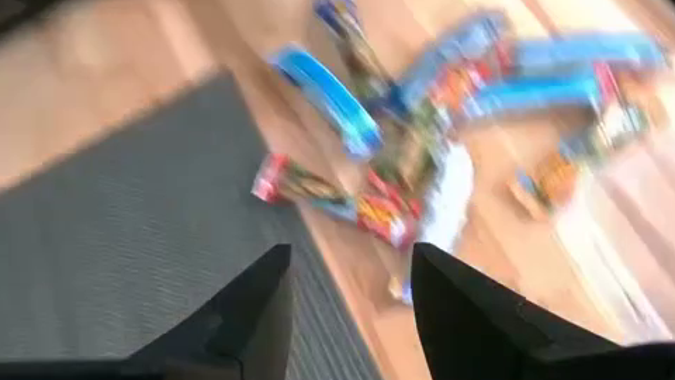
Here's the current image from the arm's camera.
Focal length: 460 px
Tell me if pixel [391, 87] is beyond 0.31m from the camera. Yes
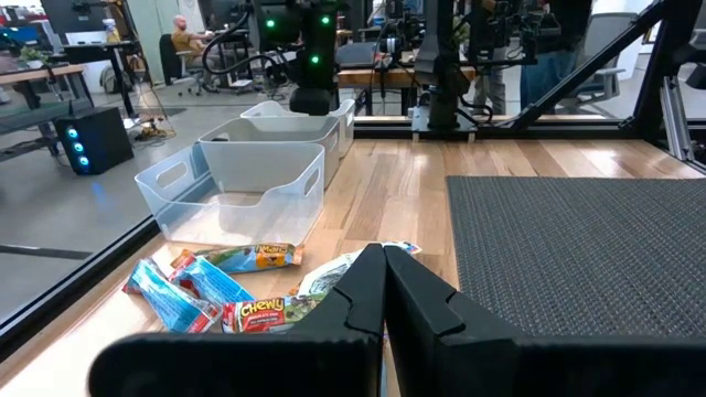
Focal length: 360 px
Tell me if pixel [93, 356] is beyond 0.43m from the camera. No
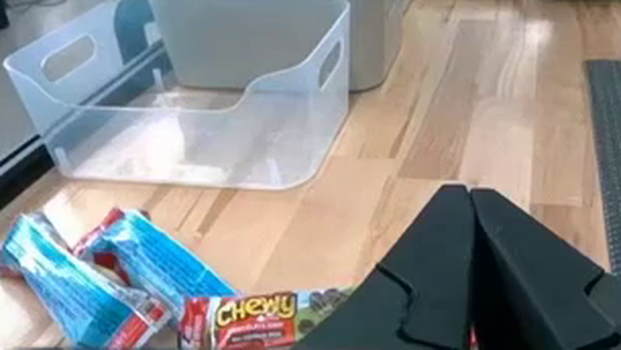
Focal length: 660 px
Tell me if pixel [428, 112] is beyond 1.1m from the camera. No
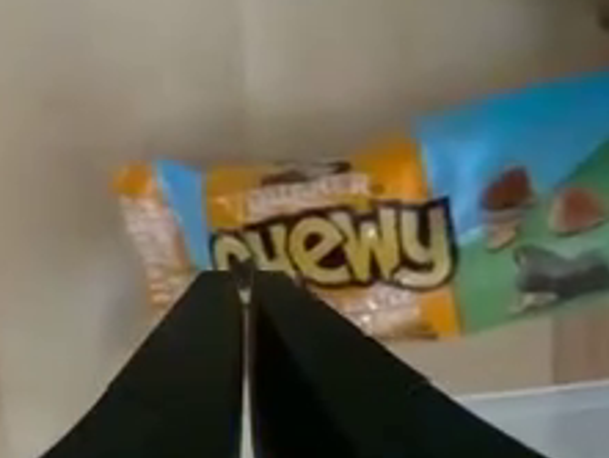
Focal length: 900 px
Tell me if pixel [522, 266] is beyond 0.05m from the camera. Yes
